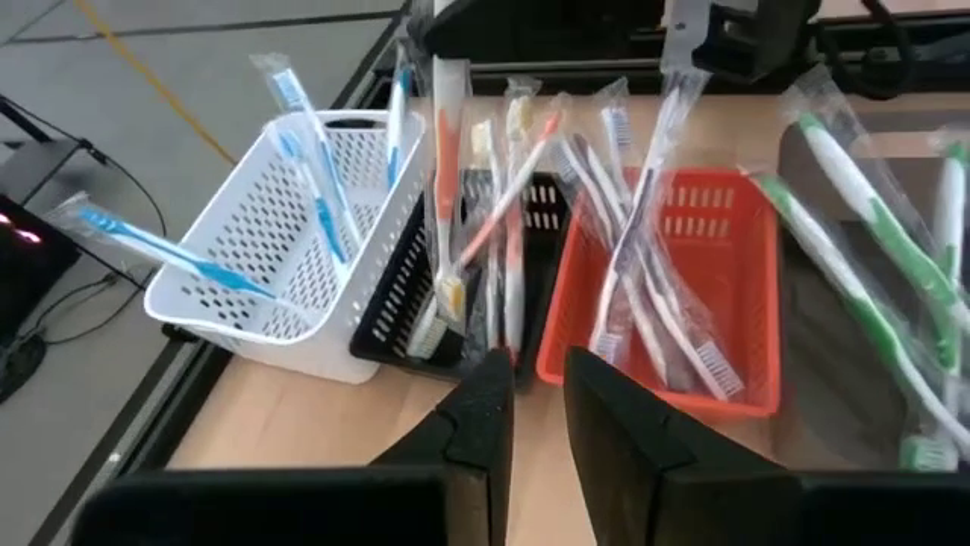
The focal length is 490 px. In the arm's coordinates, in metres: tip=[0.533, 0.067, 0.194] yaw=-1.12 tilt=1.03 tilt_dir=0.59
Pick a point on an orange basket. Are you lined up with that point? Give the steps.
Orange basket: pixel (714, 228)
Spot straight below the gripper: (589, 534)
Offset right in the picture ≈ 0.104 m
Offset up in the picture ≈ 0.172 m
Picture right, in the arm's axes = (cos(yaw), sin(yaw)) = (cos(-1.12), sin(-1.12)) = (0.436, -0.900)
Picture up, in the arm's axes = (-sin(yaw), cos(yaw)) = (0.900, 0.436)
Move = offset right × picture right + offset up × picture up = 0.104 × (0.436, -0.900) + 0.172 × (0.900, 0.436) = (0.200, -0.019) m
Target = tip + move = (0.533, 0.067) + (0.200, -0.019) = (0.733, 0.048) m
Length of the move = √(0.200² + (-0.019)²) = 0.201 m
Lined up (within 0.02 m)? 0.201 ≥ 0.02, so no
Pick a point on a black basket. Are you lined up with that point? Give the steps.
Black basket: pixel (396, 296)
Spot straight below the gripper: (589, 534)
Offset right in the picture ≈ -0.106 m
Offset up in the picture ≈ 0.138 m
Picture right, in the arm's axes = (cos(yaw), sin(yaw)) = (cos(-1.12), sin(-1.12)) = (0.436, -0.900)
Picture up, in the arm's axes = (-sin(yaw), cos(yaw)) = (0.900, 0.436)
Move = offset right × picture right + offset up × picture up = -0.106 × (0.436, -0.900) + 0.138 × (0.900, 0.436) = (0.078, 0.156) m
Target = tip + move = (0.533, 0.067) + (0.078, 0.156) = (0.611, 0.223) m
Length of the move = √(0.078² + 0.156²) = 0.174 m
Lined up (within 0.02 m)? 0.174 ≥ 0.02, so no
